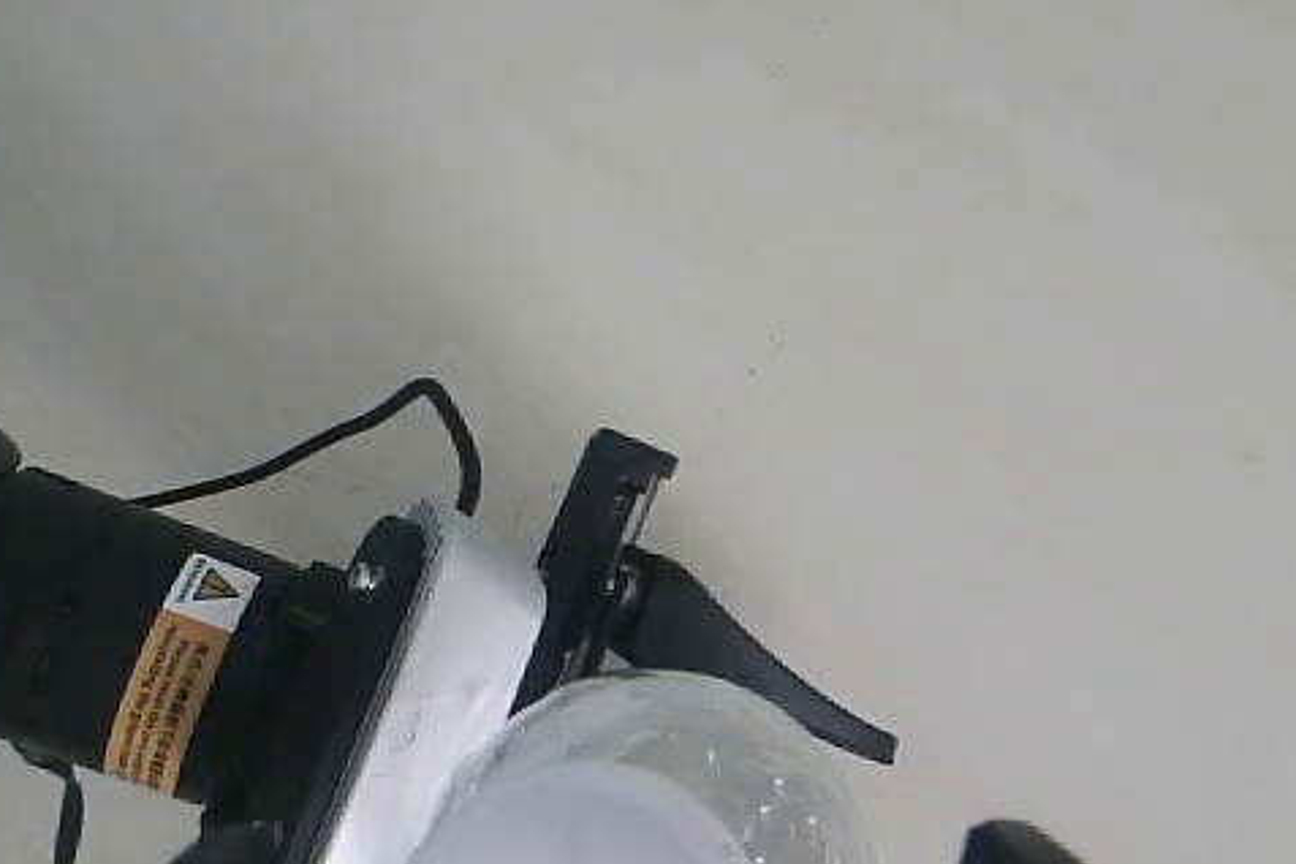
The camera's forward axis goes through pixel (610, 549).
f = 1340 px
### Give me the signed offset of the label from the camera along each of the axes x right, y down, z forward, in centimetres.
(-8.3, 1.5, 26.8)

